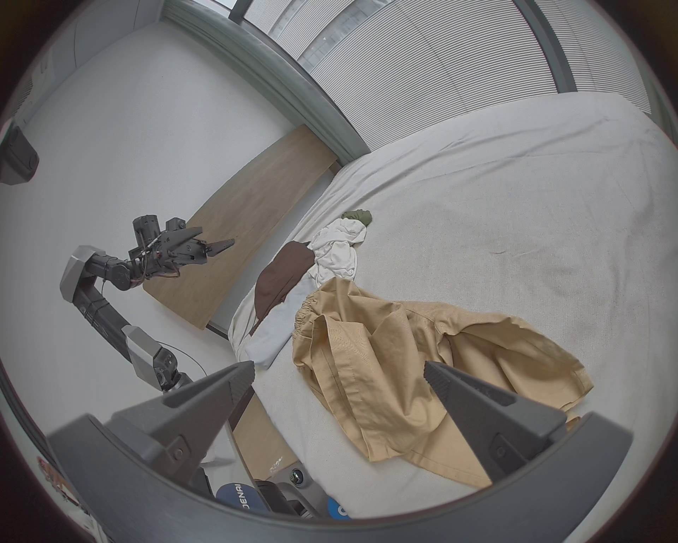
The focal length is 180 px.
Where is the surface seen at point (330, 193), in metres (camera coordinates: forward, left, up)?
(1.027, 0.046, 0.462)

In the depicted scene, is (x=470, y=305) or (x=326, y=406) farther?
(x=326, y=406)

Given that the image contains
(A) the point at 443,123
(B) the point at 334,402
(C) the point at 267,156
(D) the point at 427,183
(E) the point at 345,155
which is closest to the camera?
(B) the point at 334,402

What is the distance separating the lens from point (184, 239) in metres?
0.232

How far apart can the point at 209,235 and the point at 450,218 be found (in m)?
1.032

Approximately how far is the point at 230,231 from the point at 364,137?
3.690 feet

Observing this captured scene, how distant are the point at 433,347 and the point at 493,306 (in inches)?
4.26

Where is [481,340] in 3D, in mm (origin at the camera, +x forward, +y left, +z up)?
(169, -164, -78)

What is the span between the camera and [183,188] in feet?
2.486

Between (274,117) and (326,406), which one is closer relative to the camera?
(326,406)

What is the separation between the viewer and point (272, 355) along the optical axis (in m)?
0.445

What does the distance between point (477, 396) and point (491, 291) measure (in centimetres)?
23.7

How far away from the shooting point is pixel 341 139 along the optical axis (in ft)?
3.765

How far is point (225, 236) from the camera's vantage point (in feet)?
2.866

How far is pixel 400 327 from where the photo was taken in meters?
0.207

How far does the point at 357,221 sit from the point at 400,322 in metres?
0.405

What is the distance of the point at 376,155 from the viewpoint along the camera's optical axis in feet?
3.342

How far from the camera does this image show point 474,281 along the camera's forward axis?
242 mm

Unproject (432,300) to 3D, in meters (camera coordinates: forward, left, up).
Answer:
(0.277, -0.154, -0.046)

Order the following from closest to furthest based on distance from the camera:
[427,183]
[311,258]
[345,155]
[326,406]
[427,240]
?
[326,406], [427,240], [427,183], [311,258], [345,155]

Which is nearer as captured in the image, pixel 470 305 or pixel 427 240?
pixel 470 305

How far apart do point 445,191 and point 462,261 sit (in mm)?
232

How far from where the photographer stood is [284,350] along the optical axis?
0.445 metres
